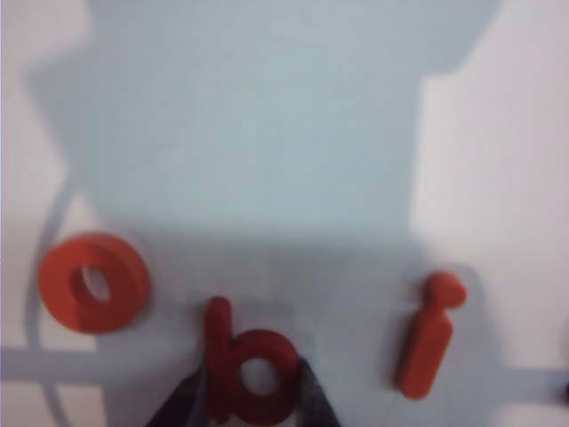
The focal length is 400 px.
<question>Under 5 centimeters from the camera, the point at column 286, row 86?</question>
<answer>no</answer>
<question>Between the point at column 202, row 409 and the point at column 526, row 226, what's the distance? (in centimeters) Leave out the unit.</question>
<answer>8.1</answer>
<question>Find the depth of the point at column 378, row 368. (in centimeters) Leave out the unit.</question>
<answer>10.0</answer>
